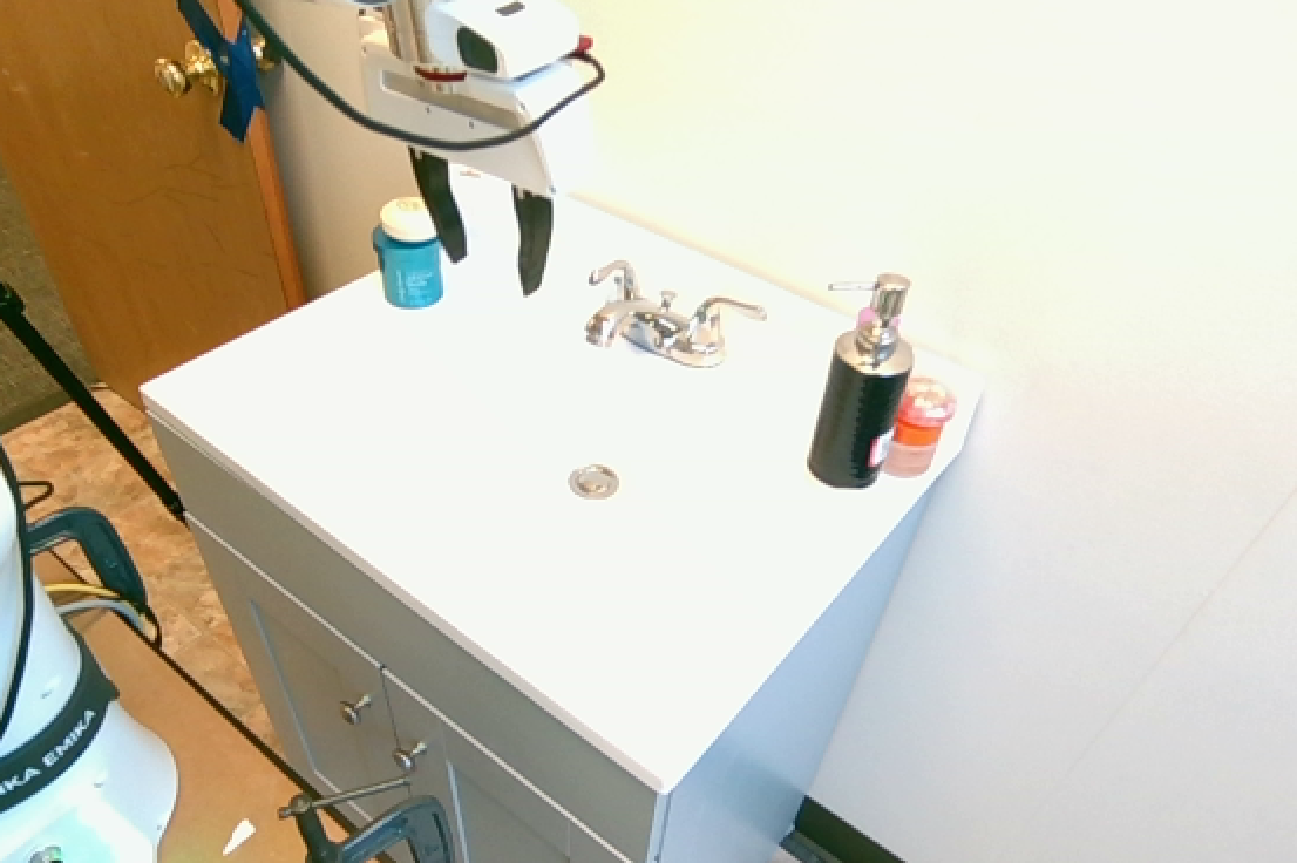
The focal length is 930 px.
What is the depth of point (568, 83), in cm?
58.7
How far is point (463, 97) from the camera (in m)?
0.626
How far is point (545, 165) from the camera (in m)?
0.601
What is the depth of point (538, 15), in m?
0.568
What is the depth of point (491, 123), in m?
0.617
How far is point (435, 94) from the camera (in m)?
0.644
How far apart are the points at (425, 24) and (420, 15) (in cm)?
0.6
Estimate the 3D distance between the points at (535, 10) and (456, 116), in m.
0.097
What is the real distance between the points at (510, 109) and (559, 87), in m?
0.038
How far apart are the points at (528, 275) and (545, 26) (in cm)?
17.5
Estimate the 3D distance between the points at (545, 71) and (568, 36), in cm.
2.9
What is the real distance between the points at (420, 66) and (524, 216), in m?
0.116
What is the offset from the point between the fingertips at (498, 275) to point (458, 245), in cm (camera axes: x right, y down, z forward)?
-3.3, -2.7, 0.8
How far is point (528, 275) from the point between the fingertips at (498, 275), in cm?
5.4
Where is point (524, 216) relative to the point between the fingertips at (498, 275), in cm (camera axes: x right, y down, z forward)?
2.8, -2.0, -7.9
